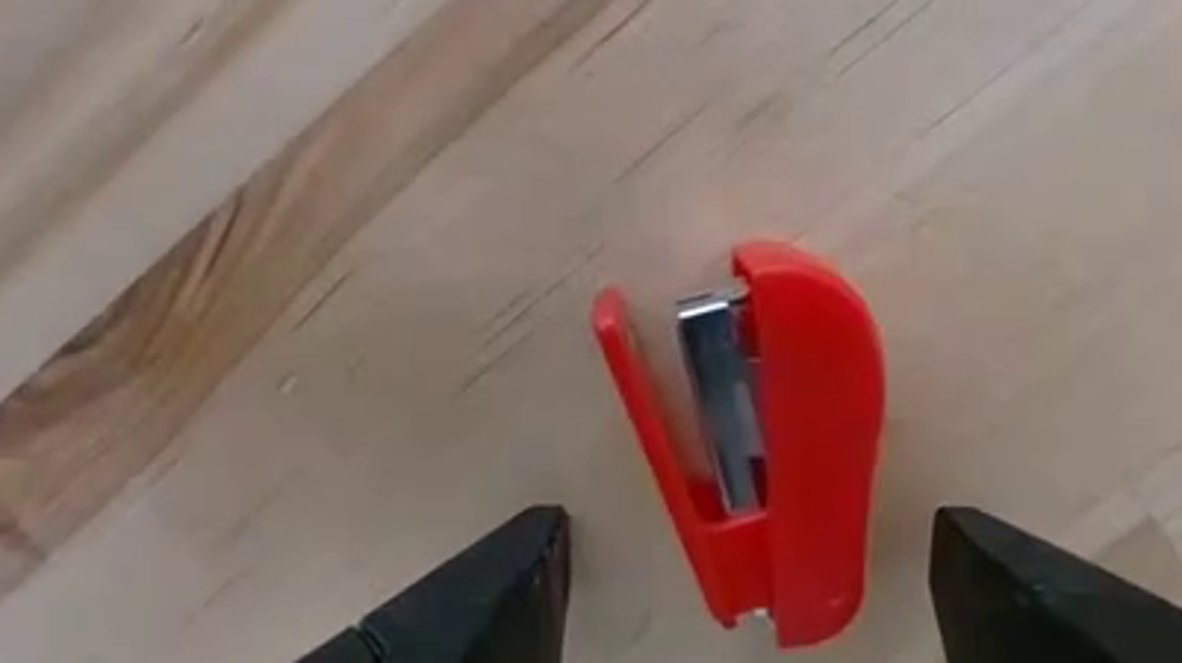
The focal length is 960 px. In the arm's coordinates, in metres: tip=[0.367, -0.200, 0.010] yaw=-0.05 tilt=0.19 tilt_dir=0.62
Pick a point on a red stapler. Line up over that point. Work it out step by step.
Red stapler: at (761, 440)
Where the gripper would land: (746, 557)
Error right in the picture ≈ -0.002 m
Error up in the picture ≈ 0.019 m
Picture right, in the arm's axes = (cos(yaw), sin(yaw)) = (cos(-0.05), sin(-0.05)) = (0.999, -0.050)
Picture up, in the arm's axes = (-sin(yaw), cos(yaw)) = (0.050, 0.999)
Move = error right × picture right + error up × picture up = -0.002 × (0.999, -0.050) + 0.019 × (0.050, 0.999) = (-0.001, 0.019) m
Goal = tip + move = (0.367, -0.200) + (-0.001, 0.019) = (0.366, -0.181) m
Length of the move = √((-0.001)² + 0.019²) = 0.019 m
Lined up to begin with (within 0.02 m)? 0.019 < 0.02, so yes
